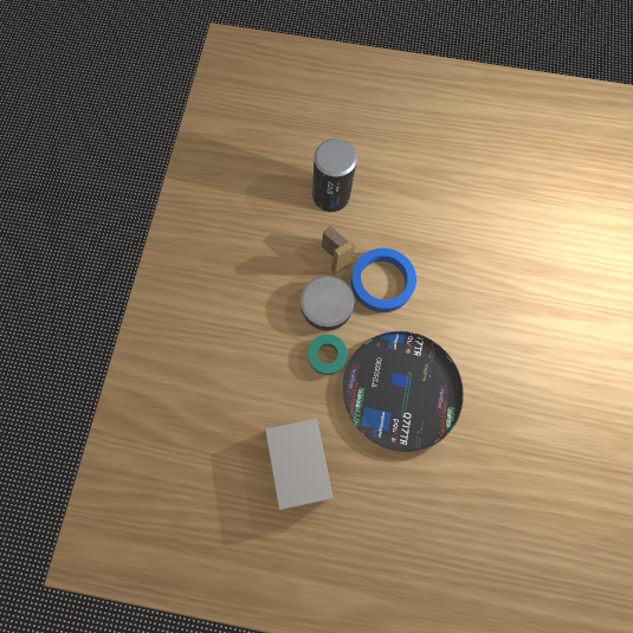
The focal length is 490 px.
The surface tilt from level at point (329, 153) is 0 deg.
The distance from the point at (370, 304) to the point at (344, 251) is 10.0 centimeters.
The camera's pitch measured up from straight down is 16 deg.
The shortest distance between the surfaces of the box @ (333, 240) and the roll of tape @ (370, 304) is 2.6 centimeters.
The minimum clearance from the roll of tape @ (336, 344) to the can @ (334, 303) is 0.9 centimeters.
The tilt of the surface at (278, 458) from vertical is 90 deg.
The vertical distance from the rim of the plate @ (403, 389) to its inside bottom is 1.3 centimeters.
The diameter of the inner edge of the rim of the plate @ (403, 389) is 18.2 centimeters.
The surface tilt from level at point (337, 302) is 0 deg.
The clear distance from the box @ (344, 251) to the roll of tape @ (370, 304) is 0.8 centimeters.
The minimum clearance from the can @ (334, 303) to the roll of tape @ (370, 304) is 0.7 centimeters.
